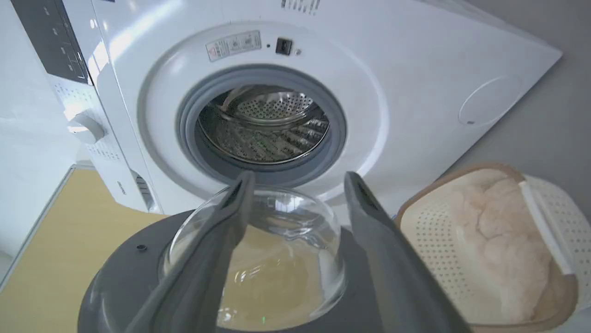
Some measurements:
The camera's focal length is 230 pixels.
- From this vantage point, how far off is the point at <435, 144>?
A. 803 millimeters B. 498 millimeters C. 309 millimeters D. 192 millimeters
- B.
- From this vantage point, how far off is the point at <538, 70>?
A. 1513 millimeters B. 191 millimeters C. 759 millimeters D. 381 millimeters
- D.
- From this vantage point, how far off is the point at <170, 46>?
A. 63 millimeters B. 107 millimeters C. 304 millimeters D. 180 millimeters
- C.
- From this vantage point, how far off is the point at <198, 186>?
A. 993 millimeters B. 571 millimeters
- B.
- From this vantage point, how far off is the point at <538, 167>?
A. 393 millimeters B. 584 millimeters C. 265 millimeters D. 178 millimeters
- A.
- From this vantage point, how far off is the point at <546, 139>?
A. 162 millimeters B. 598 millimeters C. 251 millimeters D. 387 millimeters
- D.
